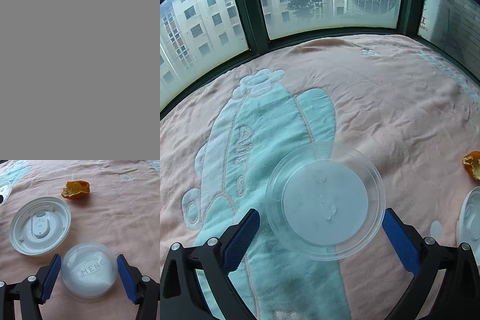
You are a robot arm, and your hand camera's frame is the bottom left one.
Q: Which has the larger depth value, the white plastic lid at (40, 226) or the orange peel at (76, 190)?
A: orange peel
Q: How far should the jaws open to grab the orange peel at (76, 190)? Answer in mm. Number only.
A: 47
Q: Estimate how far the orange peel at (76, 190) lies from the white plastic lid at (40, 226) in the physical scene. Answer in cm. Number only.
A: 8.3
